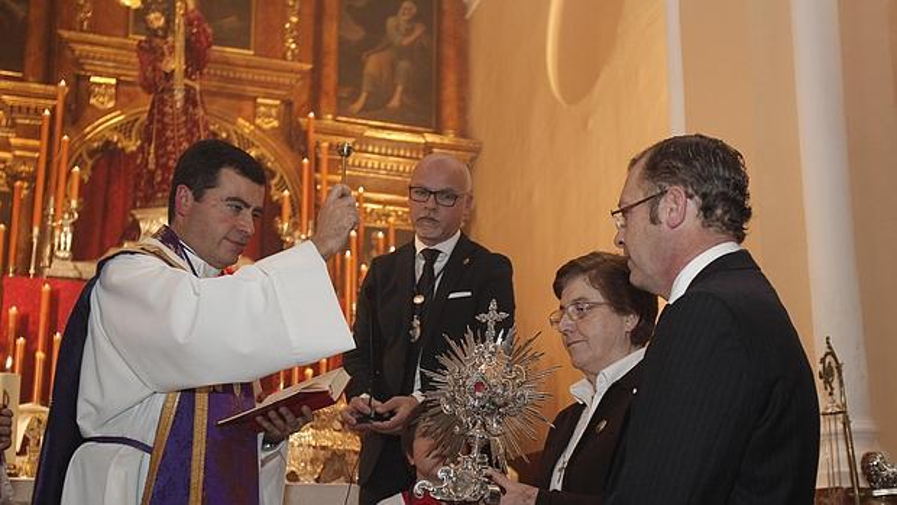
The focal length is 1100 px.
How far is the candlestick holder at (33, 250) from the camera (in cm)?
744.3
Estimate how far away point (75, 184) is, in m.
7.547
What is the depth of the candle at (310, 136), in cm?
843.0
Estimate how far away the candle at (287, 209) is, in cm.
780.5
